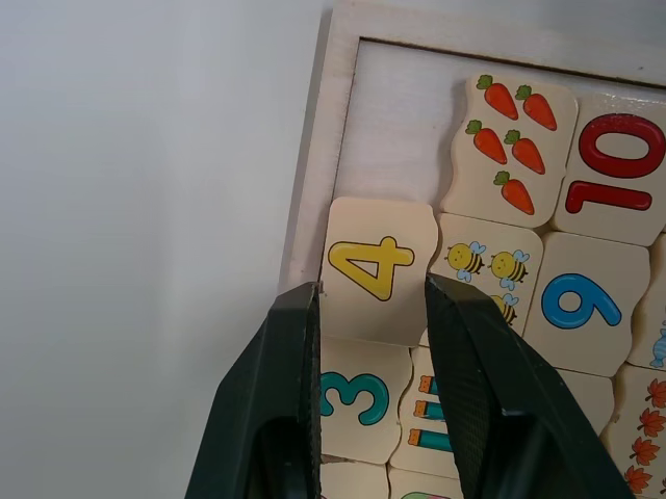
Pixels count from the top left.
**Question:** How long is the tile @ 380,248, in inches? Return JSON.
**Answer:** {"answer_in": 1.4}

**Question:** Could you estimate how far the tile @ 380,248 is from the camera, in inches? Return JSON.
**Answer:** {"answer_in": 4.1}

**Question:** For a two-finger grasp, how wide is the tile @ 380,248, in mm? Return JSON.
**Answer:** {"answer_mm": 26}

